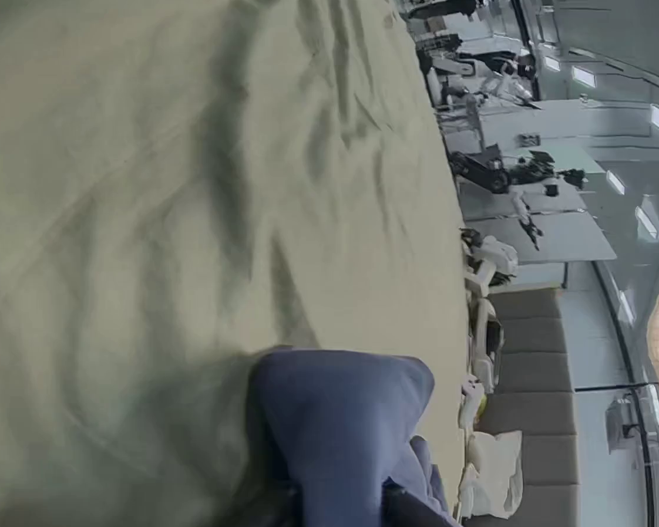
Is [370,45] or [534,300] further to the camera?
[534,300]

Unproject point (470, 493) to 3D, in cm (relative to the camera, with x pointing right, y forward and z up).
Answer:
(35.0, 63.1, -55.5)

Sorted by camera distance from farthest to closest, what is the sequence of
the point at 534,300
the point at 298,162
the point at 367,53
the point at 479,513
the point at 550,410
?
the point at 534,300, the point at 550,410, the point at 479,513, the point at 367,53, the point at 298,162

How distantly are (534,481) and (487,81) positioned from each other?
13.985 feet

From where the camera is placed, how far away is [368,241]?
0.948ft

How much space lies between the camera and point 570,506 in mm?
582

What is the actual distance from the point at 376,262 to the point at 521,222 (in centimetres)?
277.7

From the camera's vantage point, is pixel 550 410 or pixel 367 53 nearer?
pixel 367 53

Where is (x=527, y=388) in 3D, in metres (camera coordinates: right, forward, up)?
(0.658, 0.917, -0.389)

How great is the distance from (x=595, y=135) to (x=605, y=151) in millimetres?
366

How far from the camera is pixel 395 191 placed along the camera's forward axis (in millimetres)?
391

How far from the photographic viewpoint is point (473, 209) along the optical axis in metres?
3.82

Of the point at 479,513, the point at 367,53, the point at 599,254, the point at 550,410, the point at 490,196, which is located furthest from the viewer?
the point at 490,196

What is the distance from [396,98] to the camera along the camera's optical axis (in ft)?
1.58

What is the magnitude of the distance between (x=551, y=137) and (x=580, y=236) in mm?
3379

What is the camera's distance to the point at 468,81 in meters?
3.59

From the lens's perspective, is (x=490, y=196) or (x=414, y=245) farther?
(x=490, y=196)

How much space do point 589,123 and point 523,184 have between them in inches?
165.22

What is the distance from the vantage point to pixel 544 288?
119.6 cm

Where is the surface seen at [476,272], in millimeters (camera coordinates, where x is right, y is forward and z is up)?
(444, 950, -16)

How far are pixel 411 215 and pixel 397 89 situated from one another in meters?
0.23

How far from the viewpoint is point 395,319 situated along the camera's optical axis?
0.33 m

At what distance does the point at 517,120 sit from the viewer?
4.98 metres
